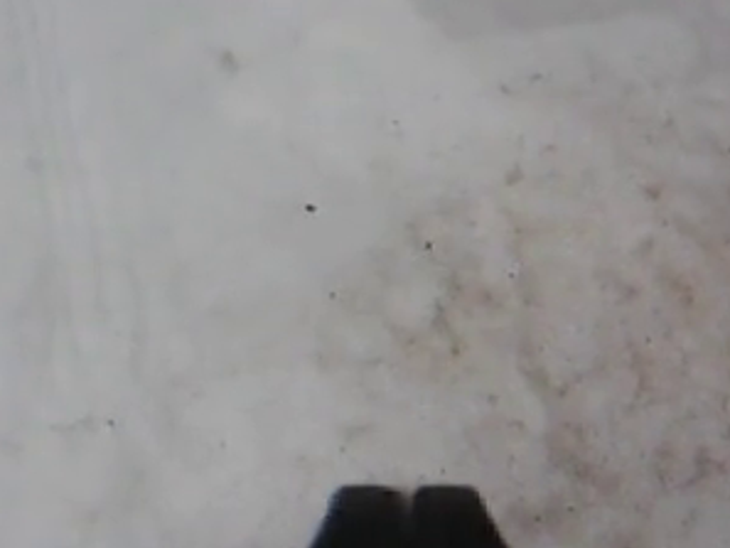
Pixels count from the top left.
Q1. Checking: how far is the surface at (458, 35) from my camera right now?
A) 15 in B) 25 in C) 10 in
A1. A)

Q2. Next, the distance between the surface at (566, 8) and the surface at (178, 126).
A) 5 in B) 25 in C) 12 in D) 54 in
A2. A)

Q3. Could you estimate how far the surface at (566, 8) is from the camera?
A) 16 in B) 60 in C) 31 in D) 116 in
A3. A)

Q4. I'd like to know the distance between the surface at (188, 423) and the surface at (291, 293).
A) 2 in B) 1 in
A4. A)

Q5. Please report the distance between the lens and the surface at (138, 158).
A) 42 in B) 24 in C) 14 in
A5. C)

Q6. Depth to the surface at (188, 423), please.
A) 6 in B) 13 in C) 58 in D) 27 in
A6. B)

